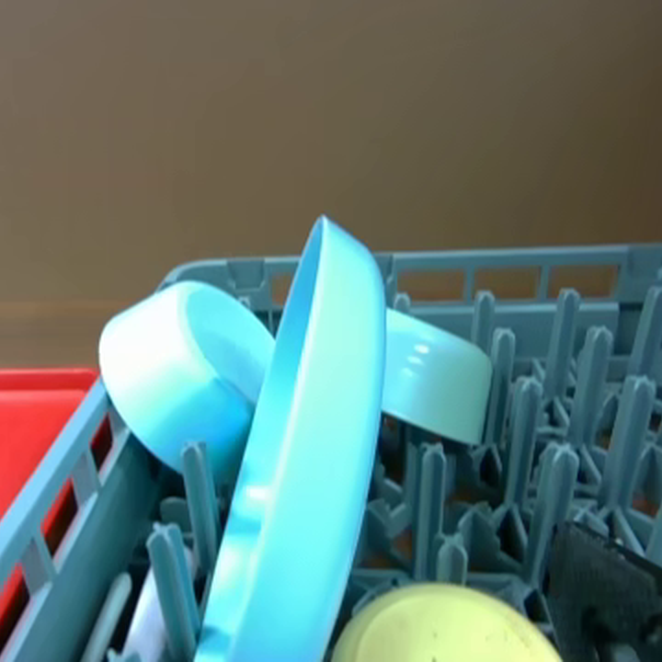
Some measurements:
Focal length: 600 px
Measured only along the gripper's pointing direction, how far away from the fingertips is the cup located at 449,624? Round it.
5 centimetres

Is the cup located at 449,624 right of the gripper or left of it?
right

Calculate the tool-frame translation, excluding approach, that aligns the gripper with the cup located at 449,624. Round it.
right 5 centimetres; down 8 centimetres

